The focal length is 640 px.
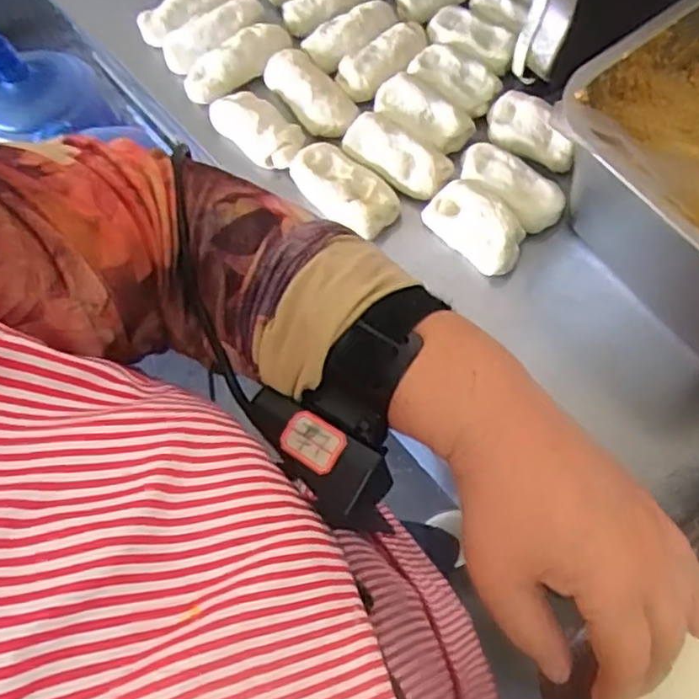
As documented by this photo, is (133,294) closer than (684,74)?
Yes

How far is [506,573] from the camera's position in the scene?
0.244 metres

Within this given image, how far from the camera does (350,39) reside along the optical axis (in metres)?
0.667

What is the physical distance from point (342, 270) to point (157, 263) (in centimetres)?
8.1

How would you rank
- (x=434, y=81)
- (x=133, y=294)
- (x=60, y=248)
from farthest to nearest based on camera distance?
1. (x=434, y=81)
2. (x=133, y=294)
3. (x=60, y=248)

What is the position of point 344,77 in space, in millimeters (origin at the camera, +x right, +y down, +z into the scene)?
(0, -273, 656)

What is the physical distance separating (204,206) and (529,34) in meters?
0.437

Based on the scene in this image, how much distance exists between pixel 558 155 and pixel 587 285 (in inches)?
5.13

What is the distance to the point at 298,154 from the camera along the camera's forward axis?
62.4 centimetres

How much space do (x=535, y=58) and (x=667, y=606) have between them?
20.83 inches

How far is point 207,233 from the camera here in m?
0.302

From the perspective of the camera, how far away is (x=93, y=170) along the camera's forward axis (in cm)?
29.2

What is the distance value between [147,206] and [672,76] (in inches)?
17.65

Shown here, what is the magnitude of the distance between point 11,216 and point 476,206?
0.401 metres

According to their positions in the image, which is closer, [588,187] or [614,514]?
[614,514]

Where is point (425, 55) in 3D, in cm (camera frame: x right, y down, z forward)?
(8.0, -29.6, 64.3)

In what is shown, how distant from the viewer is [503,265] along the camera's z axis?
0.554m

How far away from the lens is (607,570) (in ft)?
0.772

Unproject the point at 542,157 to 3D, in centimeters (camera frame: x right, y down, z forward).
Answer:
(18.7, -18.5, 59.7)

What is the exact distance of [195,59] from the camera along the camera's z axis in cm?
68.1

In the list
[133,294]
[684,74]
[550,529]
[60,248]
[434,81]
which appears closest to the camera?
[550,529]

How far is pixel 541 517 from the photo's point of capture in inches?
9.36

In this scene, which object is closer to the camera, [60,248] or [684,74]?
[60,248]
